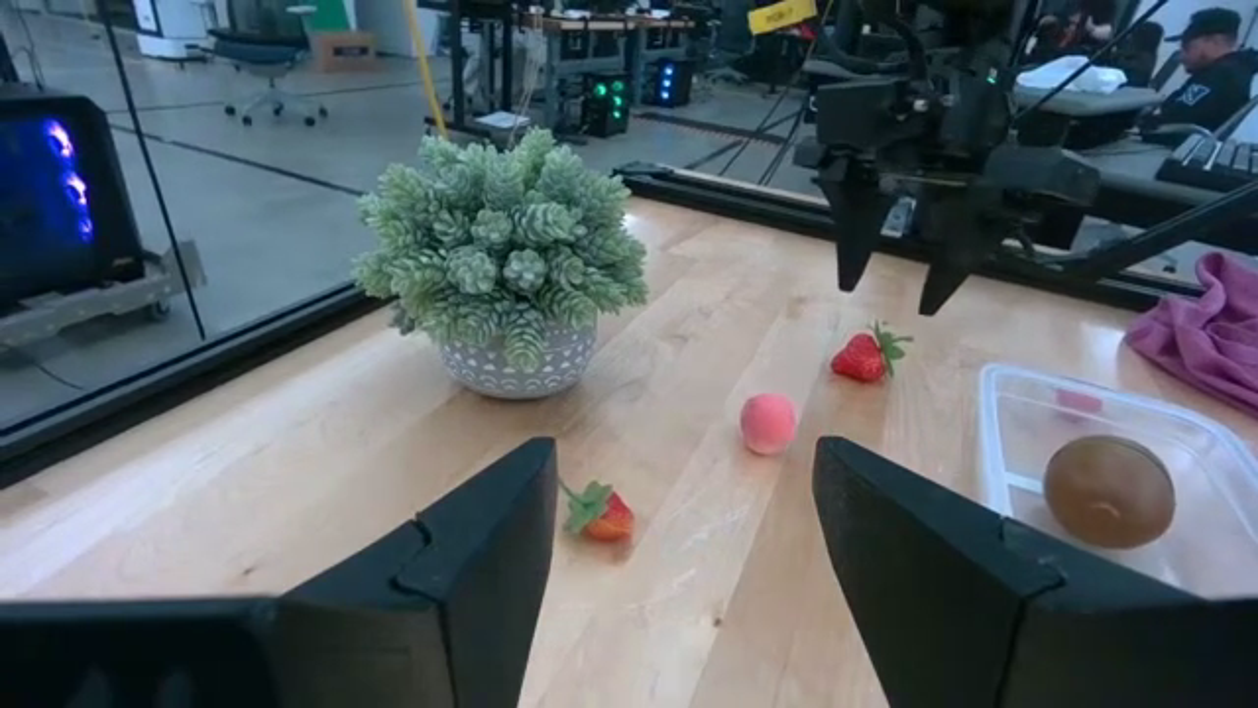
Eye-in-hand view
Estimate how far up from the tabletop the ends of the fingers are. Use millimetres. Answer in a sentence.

The tool tip's height over the tabletop is 141 mm.

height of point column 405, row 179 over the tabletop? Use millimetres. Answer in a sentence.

Relative to the tabletop, the height of point column 405, row 179 is 124 mm.

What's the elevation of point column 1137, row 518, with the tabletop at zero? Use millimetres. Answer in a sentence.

Measured up from the tabletop, point column 1137, row 518 is at 30 mm.

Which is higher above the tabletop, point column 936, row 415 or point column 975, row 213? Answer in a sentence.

Of point column 936, row 415 and point column 975, row 213, point column 975, row 213 is higher.

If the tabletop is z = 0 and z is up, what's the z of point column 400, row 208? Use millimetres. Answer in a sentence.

Point column 400, row 208 is 110 mm above the tabletop.

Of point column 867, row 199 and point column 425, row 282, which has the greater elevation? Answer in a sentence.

The one that's higher is point column 867, row 199.

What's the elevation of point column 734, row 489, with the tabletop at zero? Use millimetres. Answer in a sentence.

Measured up from the tabletop, point column 734, row 489 is at 0 mm.

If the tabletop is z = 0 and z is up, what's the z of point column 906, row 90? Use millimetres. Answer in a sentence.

Point column 906, row 90 is 182 mm above the tabletop.

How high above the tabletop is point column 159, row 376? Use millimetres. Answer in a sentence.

Relative to the tabletop, the height of point column 159, row 376 is 16 mm.

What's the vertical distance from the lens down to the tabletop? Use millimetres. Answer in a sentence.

The camera is 211 mm above the tabletop.

